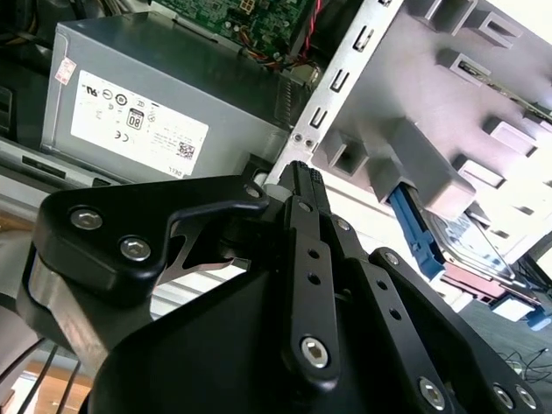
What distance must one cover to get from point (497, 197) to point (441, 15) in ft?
0.725

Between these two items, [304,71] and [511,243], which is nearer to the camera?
[304,71]

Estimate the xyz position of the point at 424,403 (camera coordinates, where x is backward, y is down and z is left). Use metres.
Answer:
(-0.062, 0.035, -0.027)

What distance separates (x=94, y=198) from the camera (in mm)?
81

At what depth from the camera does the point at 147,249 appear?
0.244 ft

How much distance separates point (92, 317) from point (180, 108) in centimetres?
15.8

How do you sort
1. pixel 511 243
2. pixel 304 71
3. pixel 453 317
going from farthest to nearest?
pixel 511 243 → pixel 304 71 → pixel 453 317

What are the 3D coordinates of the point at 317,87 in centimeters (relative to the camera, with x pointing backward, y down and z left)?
(-17.8, -6.2, -2.1)

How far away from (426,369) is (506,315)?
0.274 meters

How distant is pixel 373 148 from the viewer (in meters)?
0.371

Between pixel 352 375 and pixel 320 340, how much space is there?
0.012 metres

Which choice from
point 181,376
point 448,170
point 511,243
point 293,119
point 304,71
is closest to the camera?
point 181,376

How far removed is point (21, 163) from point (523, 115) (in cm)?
43.4

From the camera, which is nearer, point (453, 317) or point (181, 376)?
point (181, 376)

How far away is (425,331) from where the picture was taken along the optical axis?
97mm

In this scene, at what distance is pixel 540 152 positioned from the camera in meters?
0.364

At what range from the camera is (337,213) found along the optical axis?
425 mm

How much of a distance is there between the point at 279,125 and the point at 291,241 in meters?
0.128

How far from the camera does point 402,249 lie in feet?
1.478

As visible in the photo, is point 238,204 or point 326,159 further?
point 326,159

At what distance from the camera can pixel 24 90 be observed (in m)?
0.300

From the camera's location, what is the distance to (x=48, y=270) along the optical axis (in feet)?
0.242

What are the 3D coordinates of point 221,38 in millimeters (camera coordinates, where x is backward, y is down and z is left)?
(-319, -156, 51)
